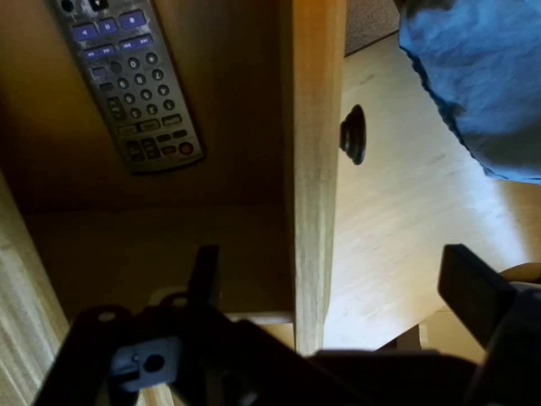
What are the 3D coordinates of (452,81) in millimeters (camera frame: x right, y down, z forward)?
(144, -96, 335)

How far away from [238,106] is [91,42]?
0.298 ft

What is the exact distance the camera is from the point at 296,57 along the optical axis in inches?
4.95

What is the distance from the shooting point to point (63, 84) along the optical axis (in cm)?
24.6

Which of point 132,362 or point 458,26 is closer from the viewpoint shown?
point 132,362

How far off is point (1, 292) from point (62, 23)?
163 mm

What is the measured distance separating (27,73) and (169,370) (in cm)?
21.3

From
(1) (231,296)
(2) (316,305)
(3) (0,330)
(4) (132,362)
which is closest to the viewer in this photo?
(4) (132,362)

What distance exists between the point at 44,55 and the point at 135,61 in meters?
0.053

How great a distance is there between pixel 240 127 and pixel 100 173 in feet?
0.335

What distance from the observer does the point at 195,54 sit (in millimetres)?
240

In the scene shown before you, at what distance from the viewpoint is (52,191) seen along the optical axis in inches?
11.18

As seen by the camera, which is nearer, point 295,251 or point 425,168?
point 295,251

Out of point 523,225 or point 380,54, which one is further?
point 523,225

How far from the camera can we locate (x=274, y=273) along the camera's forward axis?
231 mm

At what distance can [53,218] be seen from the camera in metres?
0.287

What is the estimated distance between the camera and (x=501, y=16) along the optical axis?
0.913 ft

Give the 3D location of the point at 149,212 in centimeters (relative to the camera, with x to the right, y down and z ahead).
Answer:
(-8.6, 0.7, 28.8)

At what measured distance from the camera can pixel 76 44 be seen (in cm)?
23.2

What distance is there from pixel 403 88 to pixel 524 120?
173 millimetres

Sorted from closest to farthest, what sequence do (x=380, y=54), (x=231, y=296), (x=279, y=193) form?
1. (x=231, y=296)
2. (x=279, y=193)
3. (x=380, y=54)

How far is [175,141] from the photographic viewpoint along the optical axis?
265 millimetres

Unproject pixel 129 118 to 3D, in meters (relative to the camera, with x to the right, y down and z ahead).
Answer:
(-0.088, -0.053, 0.256)
